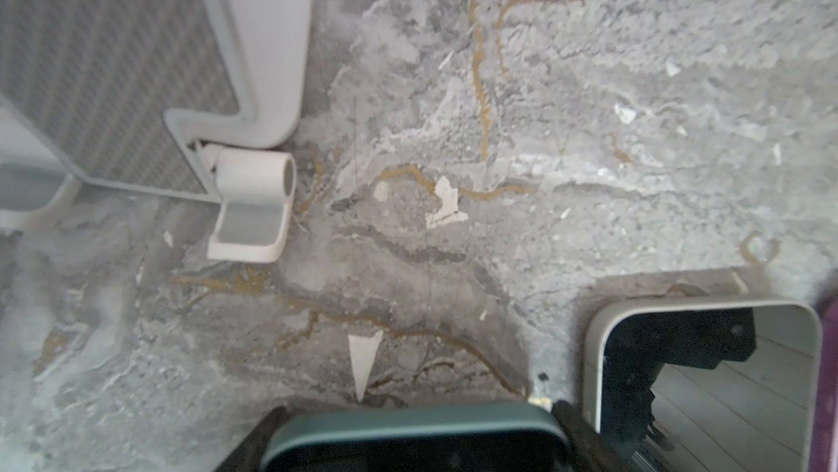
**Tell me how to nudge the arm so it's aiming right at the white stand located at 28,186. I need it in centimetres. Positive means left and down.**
[8.9, -6.2]

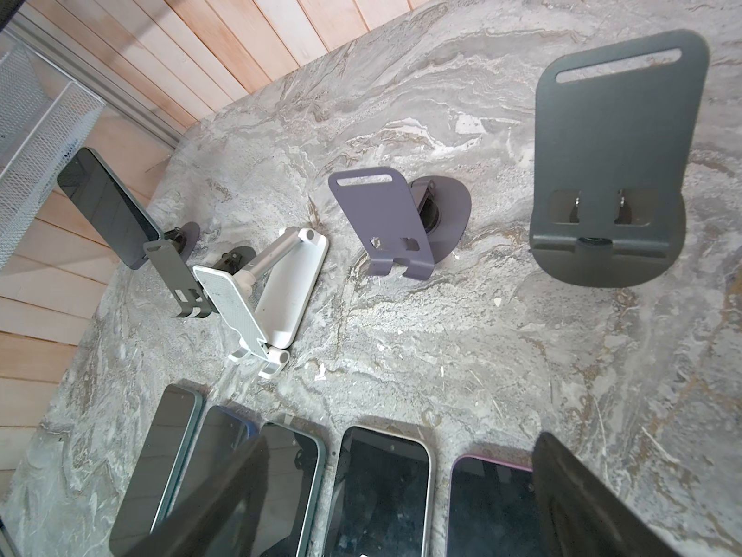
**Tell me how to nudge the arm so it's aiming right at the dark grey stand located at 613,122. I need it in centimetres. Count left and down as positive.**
[-9.3, -8.2]

